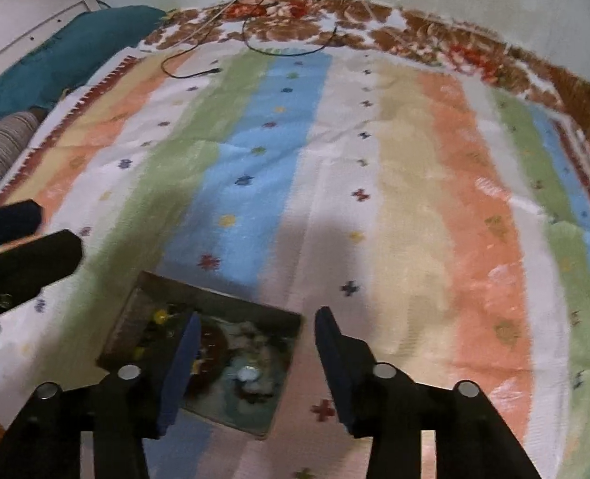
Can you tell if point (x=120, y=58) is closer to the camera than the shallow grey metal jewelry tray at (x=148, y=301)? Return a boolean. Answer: False
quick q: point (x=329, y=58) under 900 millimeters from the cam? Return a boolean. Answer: True
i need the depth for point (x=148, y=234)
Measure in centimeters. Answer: Roughly 30.3 centimeters
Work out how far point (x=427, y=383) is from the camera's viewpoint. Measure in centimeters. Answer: Roughly 21.7 centimeters
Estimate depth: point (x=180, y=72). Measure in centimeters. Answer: Roughly 53.4 centimeters
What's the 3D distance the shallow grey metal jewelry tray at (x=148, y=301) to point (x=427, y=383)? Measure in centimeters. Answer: Roughly 25.8 centimeters
